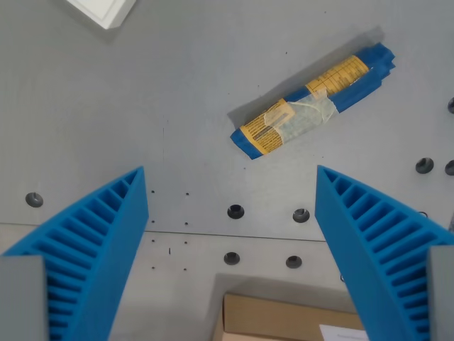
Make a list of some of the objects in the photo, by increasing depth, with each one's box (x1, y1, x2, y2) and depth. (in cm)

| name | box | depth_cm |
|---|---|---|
| blue and yellow package | [231, 43, 394, 159] | 37.0 |
| brown cardboard box | [213, 294, 363, 341] | 47.3 |

